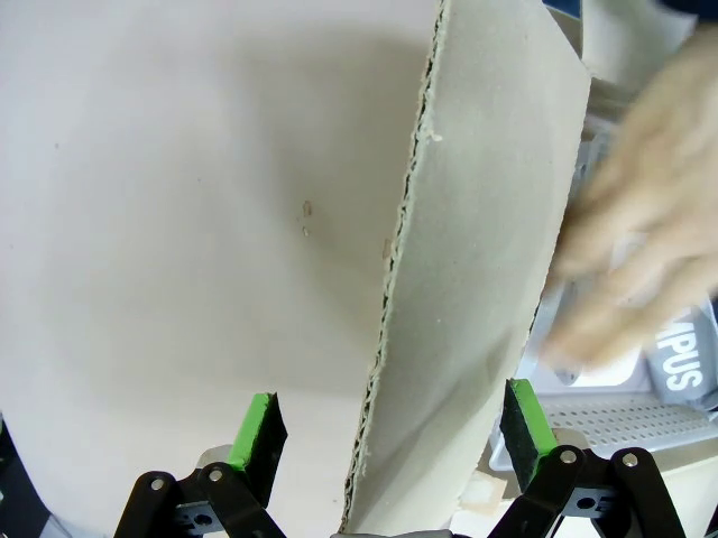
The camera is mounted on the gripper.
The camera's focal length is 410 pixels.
depth from camera for the point at [624, 219] Answer: approximately 6 inches
Between the point at [94, 519] and the point at [266, 342], how far is it? Answer: approximately 14 inches
Please report the distance between the lens and the point at [305, 263]. Answer: approximately 10 inches
how far away is the point at [266, 223] from the camera in this shot Answer: approximately 10 inches
Is the point at [623, 102] nearer to the point the photo was taken from than the point at [266, 342]? (Y/N) Answer: Y
What is the depth value of the point at [577, 485]? Answer: approximately 3 inches
Along the viewing direction, how far away is the point at [94, 519]? Answer: approximately 14 inches
